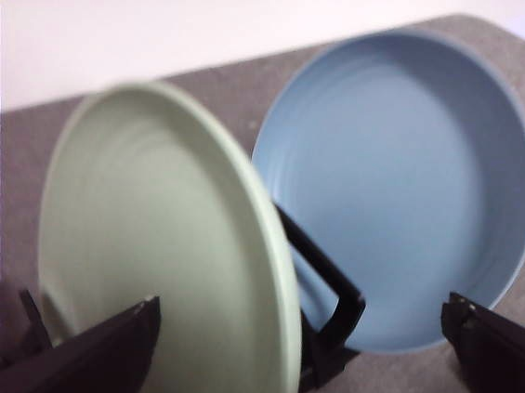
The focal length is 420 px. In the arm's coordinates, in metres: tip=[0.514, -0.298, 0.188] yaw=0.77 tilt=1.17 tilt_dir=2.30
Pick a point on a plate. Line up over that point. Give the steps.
Plate: pixel (395, 149)
Spot straight below the gripper: (298, 338)
Offset right in the picture ≈ 0.065 m
Offset up in the picture ≈ 0.157 m
Picture right, in the arm's axes = (cos(yaw), sin(yaw)) = (cos(0.77), sin(0.77)) = (0.718, 0.696)
Picture up, in the arm's axes = (-sin(yaw), cos(yaw)) = (-0.696, 0.718)
Move = offset right · picture right + offset up · picture up = 0.065 · (0.718, 0.696) + 0.157 · (-0.696, 0.718) = (-0.063, 0.158) m
Goal = tip + move = (0.514, -0.298) + (-0.063, 0.158) = (0.451, -0.140) m
Length of the move = √((-0.063)² + 0.158²) = 0.170 m
Lined up already (within 0.02 m)? 0.170 ≥ 0.02, so no
